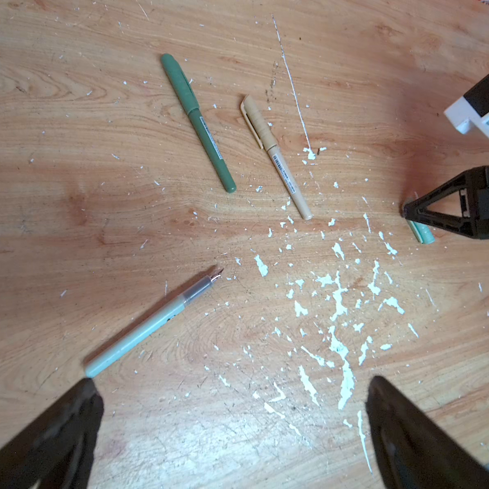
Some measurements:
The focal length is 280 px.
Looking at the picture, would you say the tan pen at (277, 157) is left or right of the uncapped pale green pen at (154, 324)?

right

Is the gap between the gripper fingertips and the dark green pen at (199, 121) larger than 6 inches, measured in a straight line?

yep

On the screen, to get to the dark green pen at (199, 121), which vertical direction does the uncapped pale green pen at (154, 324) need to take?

up

